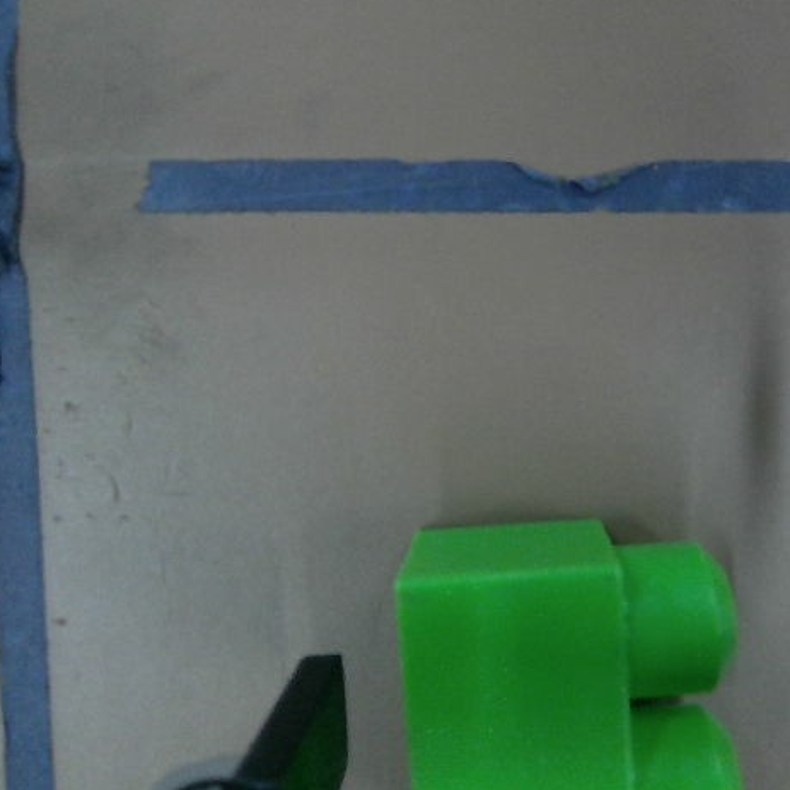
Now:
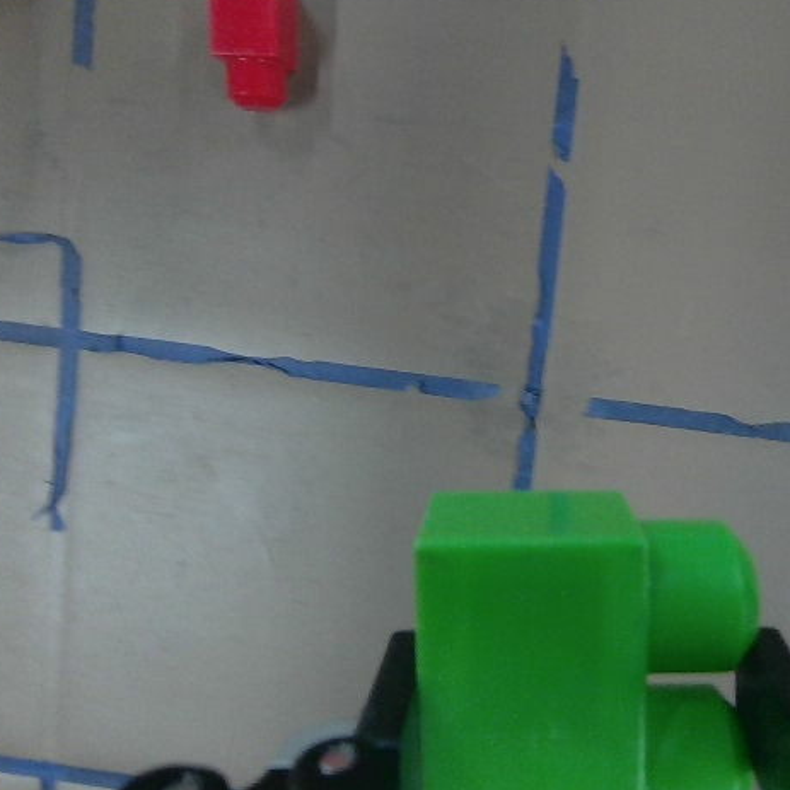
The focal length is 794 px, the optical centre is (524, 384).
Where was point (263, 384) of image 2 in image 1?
out of view
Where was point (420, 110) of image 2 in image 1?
out of view
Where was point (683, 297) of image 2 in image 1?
out of view
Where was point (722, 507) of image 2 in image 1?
[536, 407]
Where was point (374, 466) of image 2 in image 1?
out of view
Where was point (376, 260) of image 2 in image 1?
out of view
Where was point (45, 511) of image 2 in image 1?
out of view
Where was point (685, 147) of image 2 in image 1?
out of view
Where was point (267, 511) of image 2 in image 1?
out of view
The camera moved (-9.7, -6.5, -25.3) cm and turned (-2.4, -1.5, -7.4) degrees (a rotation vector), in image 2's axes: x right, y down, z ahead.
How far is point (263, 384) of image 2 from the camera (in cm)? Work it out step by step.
Same point in image 1: out of view, so can't triangulate
Depth ≈ 41.0 cm
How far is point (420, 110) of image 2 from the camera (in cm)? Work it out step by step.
Same point in image 1: out of view, so can't triangulate
Depth ≈ 39.0 cm
